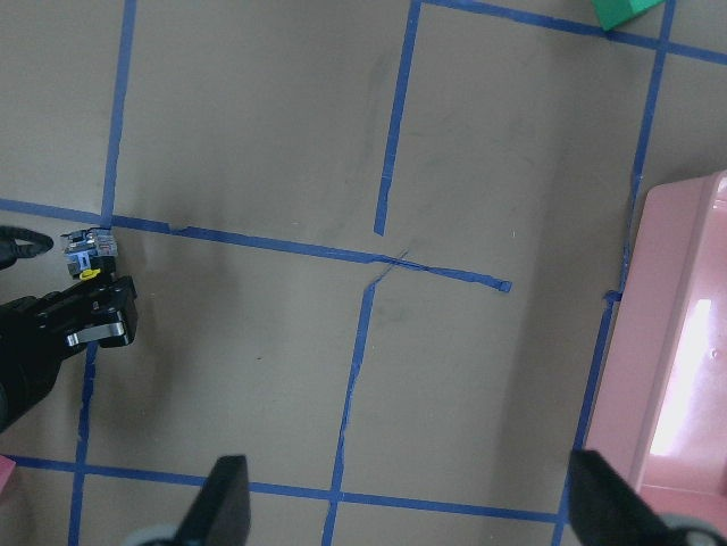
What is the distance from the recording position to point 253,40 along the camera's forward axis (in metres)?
0.46

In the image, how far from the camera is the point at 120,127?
45.7 cm

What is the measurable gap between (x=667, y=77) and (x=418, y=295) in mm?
308

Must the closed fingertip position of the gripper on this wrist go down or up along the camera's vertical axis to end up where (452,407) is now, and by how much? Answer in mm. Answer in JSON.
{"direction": "down", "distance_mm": 71}

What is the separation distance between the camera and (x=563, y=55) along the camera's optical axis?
0.48 meters

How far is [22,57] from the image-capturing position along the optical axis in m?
0.44

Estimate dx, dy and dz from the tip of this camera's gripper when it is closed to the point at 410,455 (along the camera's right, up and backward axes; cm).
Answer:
(3.2, -11.9, -35.5)

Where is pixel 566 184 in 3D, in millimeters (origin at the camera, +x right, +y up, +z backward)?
(189, 85, -495)

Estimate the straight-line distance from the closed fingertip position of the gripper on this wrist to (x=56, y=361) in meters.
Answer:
0.30

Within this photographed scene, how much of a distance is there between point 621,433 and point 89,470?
1.603ft

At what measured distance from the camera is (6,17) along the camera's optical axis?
43.8 centimetres

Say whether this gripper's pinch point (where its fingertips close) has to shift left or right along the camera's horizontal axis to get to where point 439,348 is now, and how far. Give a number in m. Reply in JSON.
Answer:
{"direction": "right", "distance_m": 0.059}

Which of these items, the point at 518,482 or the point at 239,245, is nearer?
the point at 239,245

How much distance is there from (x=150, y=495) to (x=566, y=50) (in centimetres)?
56.6

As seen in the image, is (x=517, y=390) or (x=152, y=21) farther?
(x=517, y=390)

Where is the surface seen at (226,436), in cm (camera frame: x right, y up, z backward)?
(-13.1, -15.2, -49.9)

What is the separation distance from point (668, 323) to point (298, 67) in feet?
1.25

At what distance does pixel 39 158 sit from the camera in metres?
0.46

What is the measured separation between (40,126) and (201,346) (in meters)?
0.23

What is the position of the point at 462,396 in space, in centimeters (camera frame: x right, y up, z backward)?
(9.5, -11.8, -51.3)

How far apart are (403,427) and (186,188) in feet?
0.99

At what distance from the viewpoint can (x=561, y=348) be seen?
0.52 meters

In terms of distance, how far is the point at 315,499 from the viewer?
513 millimetres

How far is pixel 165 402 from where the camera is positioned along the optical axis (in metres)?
0.49

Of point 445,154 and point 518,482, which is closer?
point 445,154
